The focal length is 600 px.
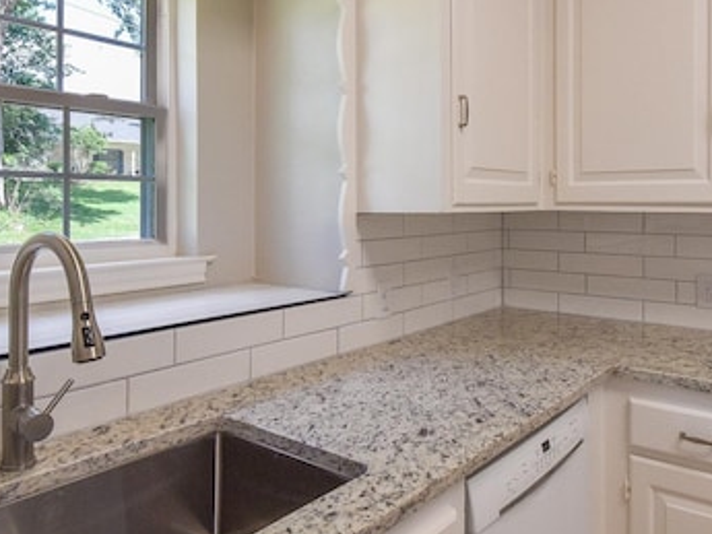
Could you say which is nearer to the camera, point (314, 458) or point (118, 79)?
point (314, 458)

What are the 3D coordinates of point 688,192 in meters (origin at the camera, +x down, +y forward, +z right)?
(-0.20, 1.58, 0.90)

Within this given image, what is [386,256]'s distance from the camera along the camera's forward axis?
1748 mm

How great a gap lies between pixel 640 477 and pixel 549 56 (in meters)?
1.20

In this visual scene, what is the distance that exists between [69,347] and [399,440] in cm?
60

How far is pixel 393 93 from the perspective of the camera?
4.87 ft

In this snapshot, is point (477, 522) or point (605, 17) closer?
point (477, 522)

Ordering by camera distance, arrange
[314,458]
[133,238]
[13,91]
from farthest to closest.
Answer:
[133,238]
[13,91]
[314,458]

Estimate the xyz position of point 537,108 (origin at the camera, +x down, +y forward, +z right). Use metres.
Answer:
(-0.48, 1.74, 0.55)

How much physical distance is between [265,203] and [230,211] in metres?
0.10

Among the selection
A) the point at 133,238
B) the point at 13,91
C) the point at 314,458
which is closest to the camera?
the point at 314,458

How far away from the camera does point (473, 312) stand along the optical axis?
7.11 ft

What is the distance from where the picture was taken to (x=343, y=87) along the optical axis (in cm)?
154

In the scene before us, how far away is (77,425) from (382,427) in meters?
0.54

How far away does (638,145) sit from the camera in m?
1.65

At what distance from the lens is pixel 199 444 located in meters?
1.18

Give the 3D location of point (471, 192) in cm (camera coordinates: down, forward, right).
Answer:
(-19, 149, 29)

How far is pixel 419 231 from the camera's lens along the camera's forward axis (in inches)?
73.5

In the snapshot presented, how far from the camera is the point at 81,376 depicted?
3.71ft

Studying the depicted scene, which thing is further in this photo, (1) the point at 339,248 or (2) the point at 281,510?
(1) the point at 339,248

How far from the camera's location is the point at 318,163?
164 cm

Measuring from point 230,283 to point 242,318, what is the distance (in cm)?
43

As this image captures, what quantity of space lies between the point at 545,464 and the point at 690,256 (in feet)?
3.40
